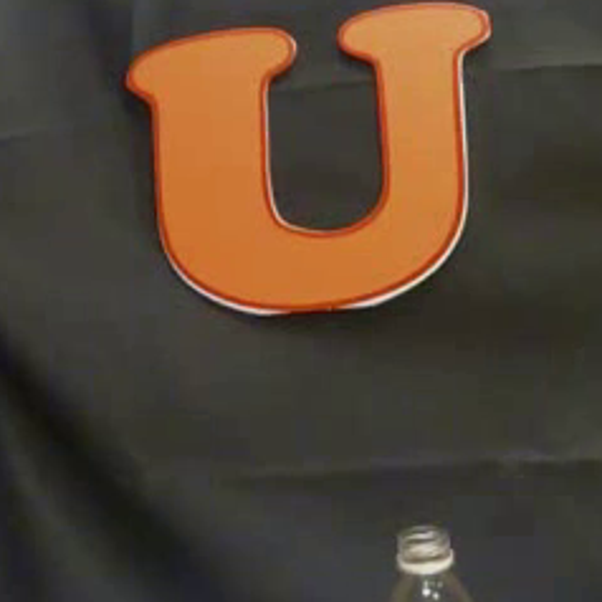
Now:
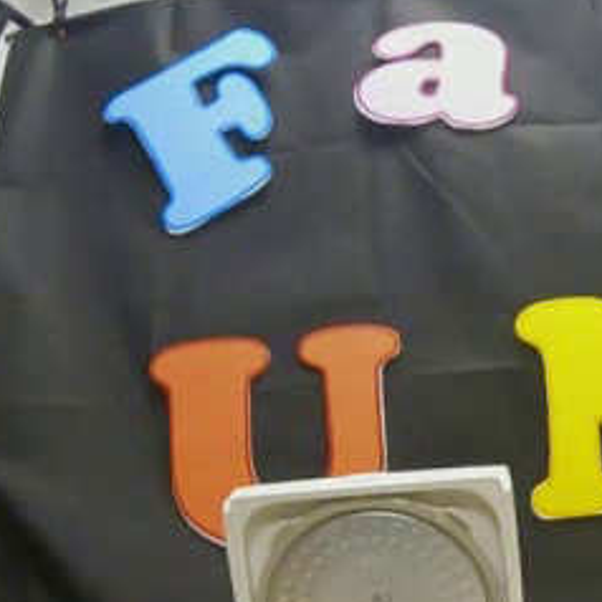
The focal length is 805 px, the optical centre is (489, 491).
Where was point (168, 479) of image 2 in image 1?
[152, 216]
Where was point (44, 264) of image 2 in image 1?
out of view
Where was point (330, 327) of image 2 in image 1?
[385, 8]
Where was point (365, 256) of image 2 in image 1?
out of view
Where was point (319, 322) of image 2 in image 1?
[370, 3]
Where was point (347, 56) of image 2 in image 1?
out of view
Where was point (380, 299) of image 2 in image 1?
out of view
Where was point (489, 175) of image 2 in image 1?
out of view
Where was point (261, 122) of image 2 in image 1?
out of view
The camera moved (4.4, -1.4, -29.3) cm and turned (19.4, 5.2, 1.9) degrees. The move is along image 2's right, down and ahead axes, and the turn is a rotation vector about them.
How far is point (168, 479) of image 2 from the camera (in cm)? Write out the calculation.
Match in image 1: (152, 216)
Lens distortion: too large to triangulate
Depth by eye ≈ 94.1 cm
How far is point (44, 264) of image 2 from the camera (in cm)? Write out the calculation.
Match in image 1: out of view, so can't triangulate
Depth by eye ≈ 93.1 cm
